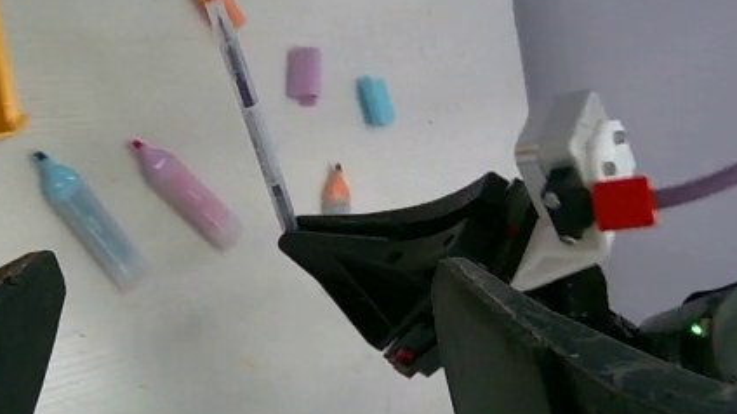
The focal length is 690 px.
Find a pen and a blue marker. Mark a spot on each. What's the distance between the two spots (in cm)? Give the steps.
Pen: pixel (218, 13), depth ≈ 49.8 cm
Blue marker: pixel (66, 190), depth ≈ 40.9 cm
Difference across the image ≈ 15.4 cm
Depth difference = 49.8 - 40.9 = 8.9 cm
Straight-line distance = √(difference across the image² + depth difference²) = √(15.4² + 8.9²) = 17.8 cm
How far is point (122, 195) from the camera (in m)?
0.446
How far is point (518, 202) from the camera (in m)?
0.304
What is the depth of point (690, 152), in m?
0.728
